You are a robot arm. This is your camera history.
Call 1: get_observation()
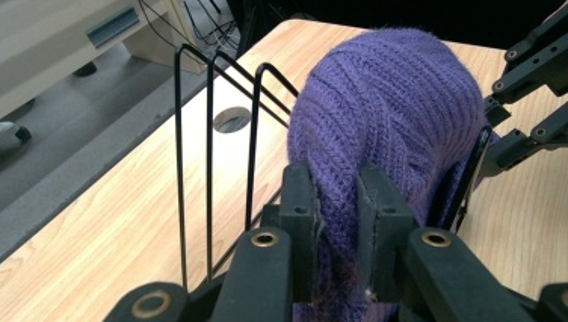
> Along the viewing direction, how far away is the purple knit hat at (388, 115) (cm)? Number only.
9.8
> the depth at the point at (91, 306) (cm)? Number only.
28.3
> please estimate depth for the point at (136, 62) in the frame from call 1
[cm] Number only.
180.3
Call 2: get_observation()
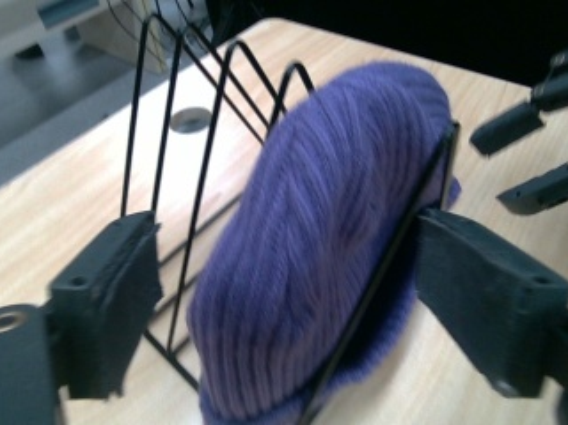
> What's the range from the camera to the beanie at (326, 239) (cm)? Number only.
12.8
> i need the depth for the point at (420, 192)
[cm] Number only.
13.4
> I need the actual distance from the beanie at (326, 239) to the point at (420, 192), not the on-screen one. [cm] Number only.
3.6
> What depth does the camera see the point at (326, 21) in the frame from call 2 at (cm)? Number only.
138.7
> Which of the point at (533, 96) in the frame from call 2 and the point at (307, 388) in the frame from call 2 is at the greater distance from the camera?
point at (533, 96) in the frame from call 2
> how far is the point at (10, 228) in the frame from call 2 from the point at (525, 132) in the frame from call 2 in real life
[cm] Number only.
41.6
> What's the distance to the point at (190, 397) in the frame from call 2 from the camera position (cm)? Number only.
23.8
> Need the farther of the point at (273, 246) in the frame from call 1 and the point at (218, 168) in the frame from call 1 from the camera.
point at (218, 168) in the frame from call 1
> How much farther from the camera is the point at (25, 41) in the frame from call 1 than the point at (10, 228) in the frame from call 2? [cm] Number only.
73.2
